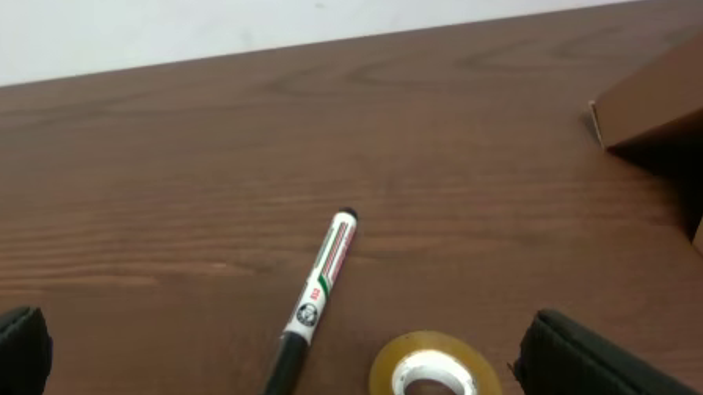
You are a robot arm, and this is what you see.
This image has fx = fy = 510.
Q1. Give the vertical distance between the gripper's pointing direction and the tape roll in the hand-mounted camera view.
A1. 11.1 centimetres down

Q2. my fingertips and the black-capped white marker: how far apart?
A2. ~17.4 centimetres

Q3. Figure out whether the tape roll lies left or right of the hand.
A3. Right

Q4. If we only count the gripper's forward direction, how far is the tape roll from the fingertips?
A4. ~9.8 centimetres

